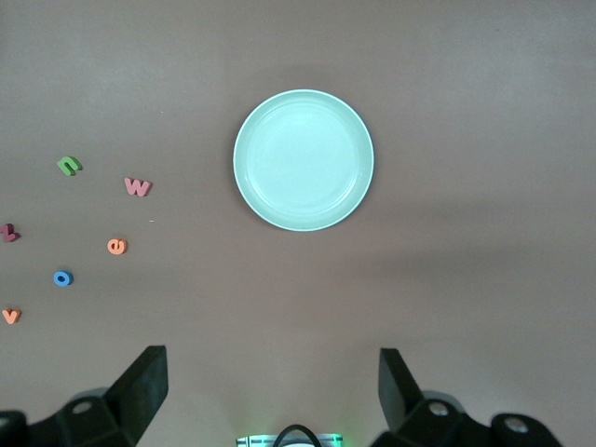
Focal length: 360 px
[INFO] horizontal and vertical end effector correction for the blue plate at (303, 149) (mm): right: 18; up: 127
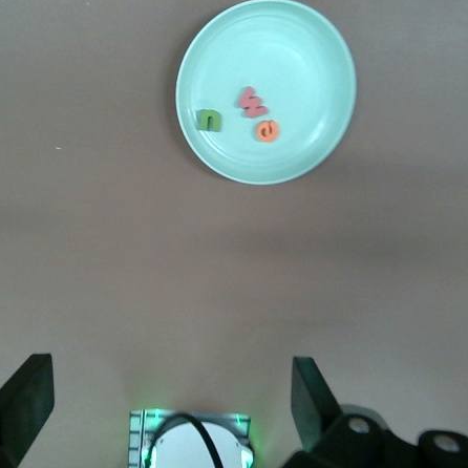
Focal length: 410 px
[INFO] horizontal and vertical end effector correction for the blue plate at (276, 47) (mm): right: 95; up: 213
